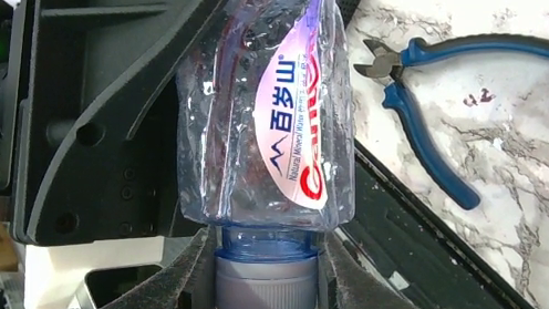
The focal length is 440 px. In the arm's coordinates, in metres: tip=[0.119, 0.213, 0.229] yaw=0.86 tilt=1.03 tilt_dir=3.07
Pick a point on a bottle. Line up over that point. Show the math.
Bottle: at (267, 144)
Going straight down, the gripper lands at: (504, 177)
Error right in the picture ≈ 0.014 m (measured parallel to the ground, though from here the point appears left of the landing spot)
Error up in the picture ≈ 0.032 m
Picture right, in the arm's axes = (cos(yaw), sin(yaw)) = (cos(0.86), sin(0.86)) = (0.652, 0.758)
Picture up, in the arm's axes = (-sin(yaw), cos(yaw)) = (-0.758, 0.652)
Move = error right × picture right + error up × picture up = 0.014 × (0.652, 0.758) + 0.032 × (-0.758, 0.652) = (-0.015, 0.031) m
New position = tip + move = (0.119, 0.213) + (-0.015, 0.031) = (0.104, 0.244) m
Distance to move = √((-0.015)² + 0.031²) = 0.034 m
Lined up already (within 0.02 m)? 0.034 ≥ 0.02, so no
